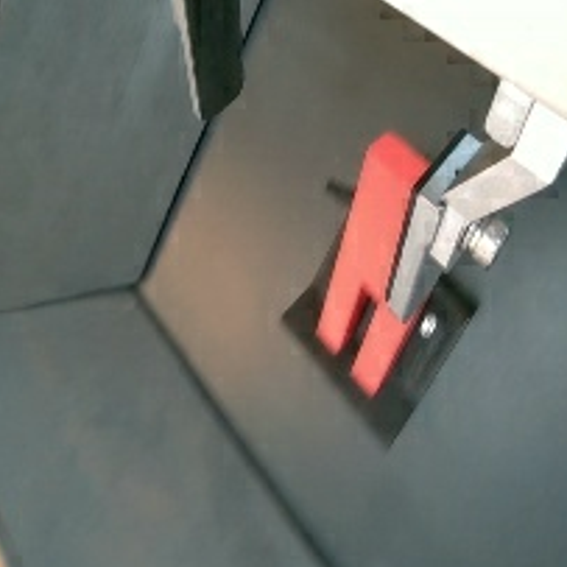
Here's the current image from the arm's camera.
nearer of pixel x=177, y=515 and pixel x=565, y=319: pixel x=565, y=319
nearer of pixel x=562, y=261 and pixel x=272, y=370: pixel x=562, y=261
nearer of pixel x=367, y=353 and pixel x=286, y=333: pixel x=367, y=353
